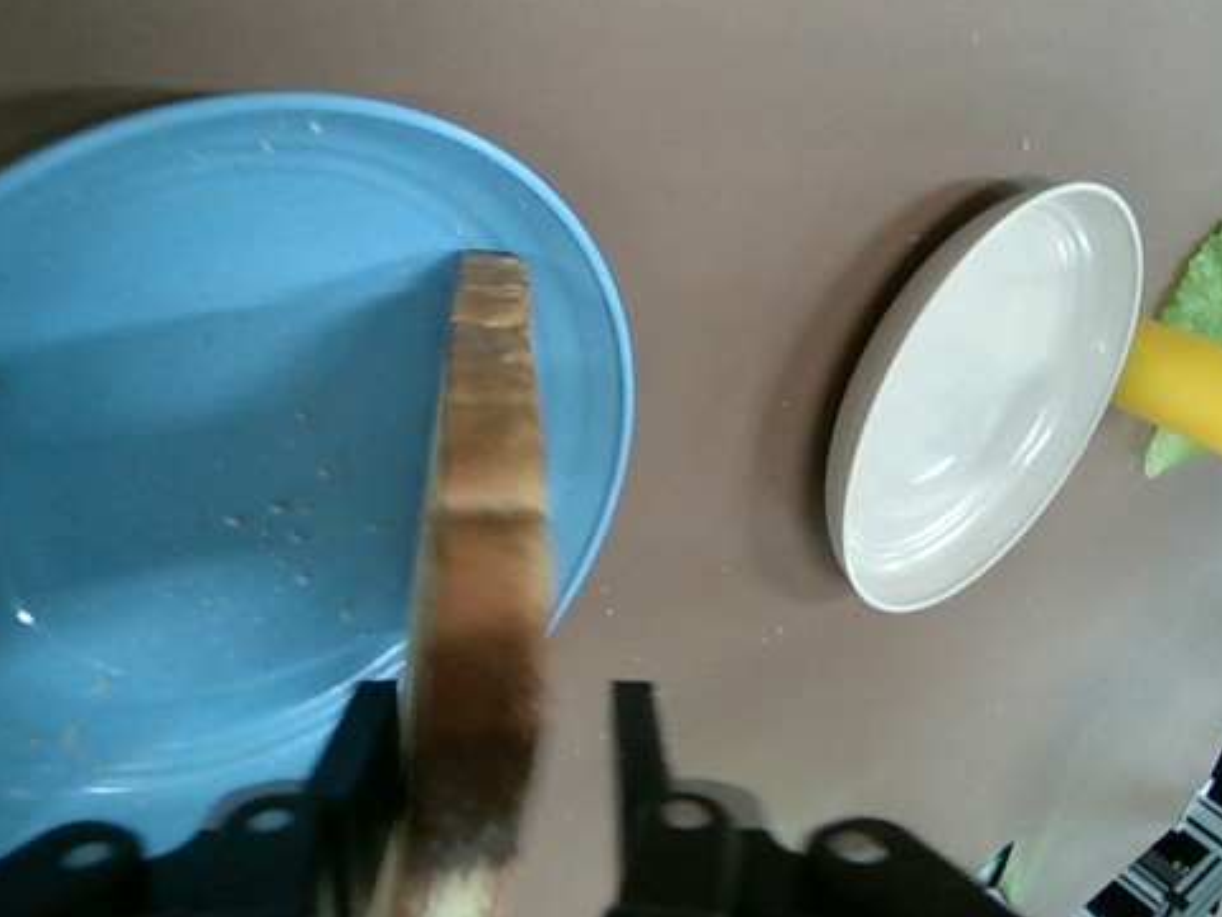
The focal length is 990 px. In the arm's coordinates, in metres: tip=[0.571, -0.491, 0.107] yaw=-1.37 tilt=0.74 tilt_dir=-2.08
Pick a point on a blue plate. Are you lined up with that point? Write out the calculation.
Blue plate: at (87, 468)
Spot straight below the gripper: (269, 437)
Offset right in the image ≈ -0.041 m
Offset up in the image ≈ 0.009 m (measured in the arm's xy plane; from this camera angle, the point appears below the landing spot)
Image right, in the arm's axes = (cos(yaw), sin(yaw)) = (cos(-1.37), sin(-1.37)) = (0.199, -0.980)
Image up, in the arm's axes = (-sin(yaw), cos(yaw)) = (0.980, 0.199)
Move = offset right × image right + offset up × image up = -0.041 × (0.199, -0.980) + 0.009 × (0.980, 0.199) = (0.001, 0.042) m
New position = tip + move = (0.571, -0.491) + (0.001, 0.042) = (0.572, -0.449) m
Distance to move = √(0.001² + 0.042²) = 0.042 m
Lined up (within 0.02 m)? 0.042 ≥ 0.02, so no
